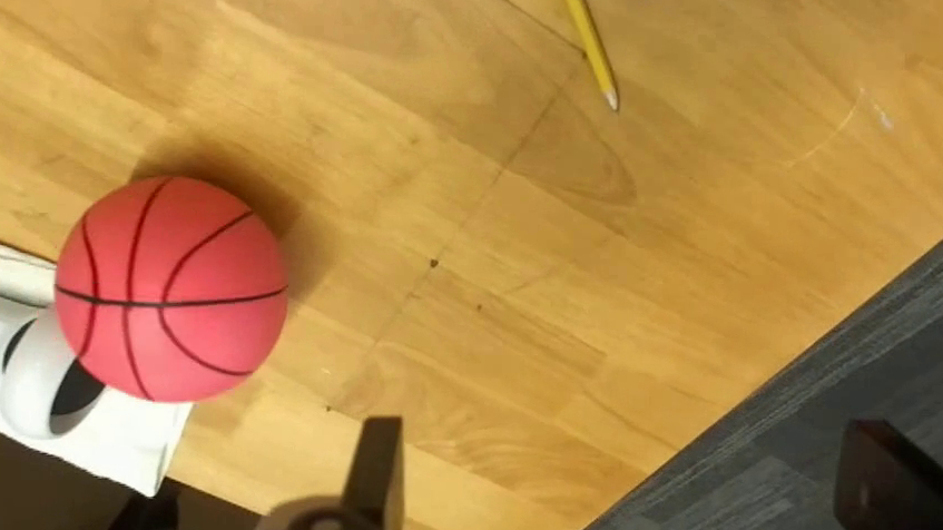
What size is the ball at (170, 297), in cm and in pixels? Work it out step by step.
Actual size ≈ 11.7 cm
Edges: (170, 177), (170, 401)
Size in the image = 401 − 177 = 224 px
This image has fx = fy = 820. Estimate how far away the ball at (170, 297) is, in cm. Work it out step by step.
Depth = focal length × actual size ÷ size in the image = 820 × 11.7 ÷ 224 = 42.8 cm
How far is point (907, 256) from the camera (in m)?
0.47
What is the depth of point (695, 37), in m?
0.40
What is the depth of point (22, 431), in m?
0.48
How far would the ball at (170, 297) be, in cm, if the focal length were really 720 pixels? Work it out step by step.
Depth = focal length × actual size ÷ size in the image = 720 × 11.7 ÷ 224 = 37.6 cm
